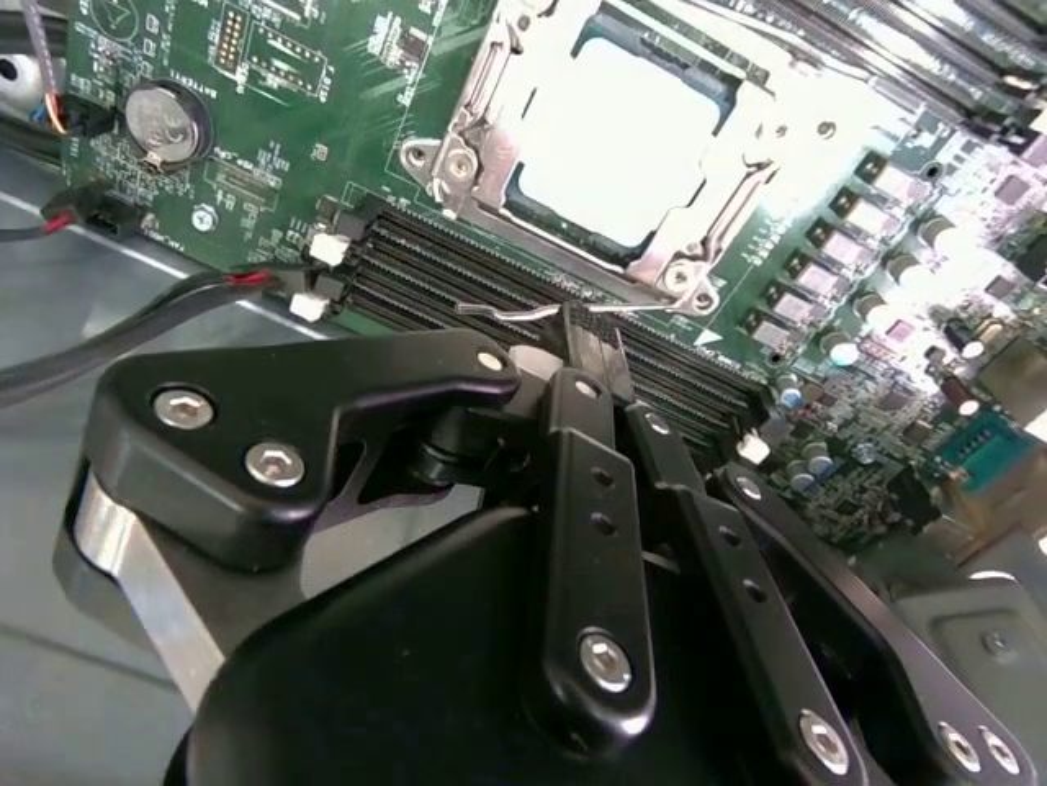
**How wide does the hand have to open to take the coin battery?**
Approximately 2.3 cm

**Now find how far the cpu cover at x=471, y=121 is from the coin battery at x=157, y=120.**
Approximately 8.7 cm

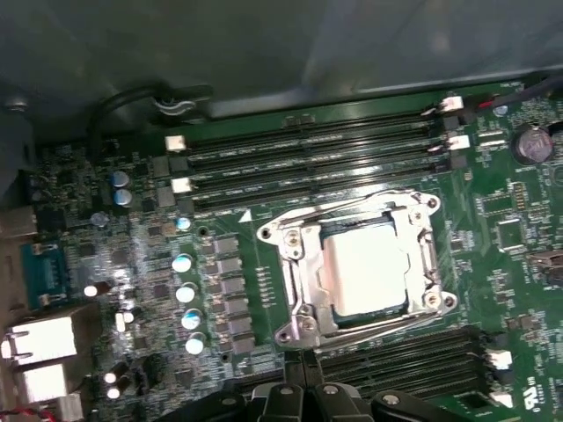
**How wide does the hand have to open to take the pale square chip?**
Approximately 4.5 cm

**Now find how far the pale square chip at x=365, y=268 is from the socket at x=299, y=302.**
Approximately 3.9 cm

